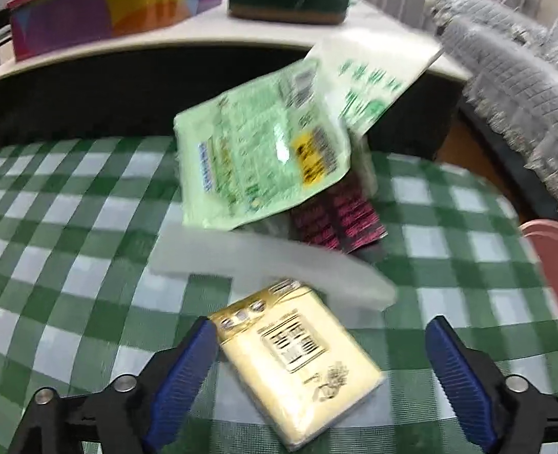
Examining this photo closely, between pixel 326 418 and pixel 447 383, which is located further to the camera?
pixel 326 418

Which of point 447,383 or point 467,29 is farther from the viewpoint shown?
point 467,29

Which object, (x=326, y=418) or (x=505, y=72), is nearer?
(x=326, y=418)

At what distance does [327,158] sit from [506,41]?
49.05 inches

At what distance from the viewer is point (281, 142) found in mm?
191

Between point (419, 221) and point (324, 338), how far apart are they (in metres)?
0.142

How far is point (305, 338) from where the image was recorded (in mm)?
137

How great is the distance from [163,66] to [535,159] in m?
0.874

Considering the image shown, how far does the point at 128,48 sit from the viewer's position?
22.7 cm

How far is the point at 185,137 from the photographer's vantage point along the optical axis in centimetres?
22.3

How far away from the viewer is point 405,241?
0.712 ft

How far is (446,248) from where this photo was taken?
214 millimetres

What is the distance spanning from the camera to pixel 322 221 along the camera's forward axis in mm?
213

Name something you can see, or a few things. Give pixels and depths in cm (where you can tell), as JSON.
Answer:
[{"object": "green checked tablecloth", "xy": [39, 261]}, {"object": "pale yellow packet", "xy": [302, 363], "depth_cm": 12.8}]

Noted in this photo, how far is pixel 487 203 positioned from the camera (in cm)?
25.5

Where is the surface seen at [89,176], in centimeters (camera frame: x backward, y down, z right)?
(-25.0, -4.6, -17.5)

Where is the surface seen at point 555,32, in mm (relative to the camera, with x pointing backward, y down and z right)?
(-967, -1118, 1459)

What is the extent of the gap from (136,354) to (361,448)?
12.7cm
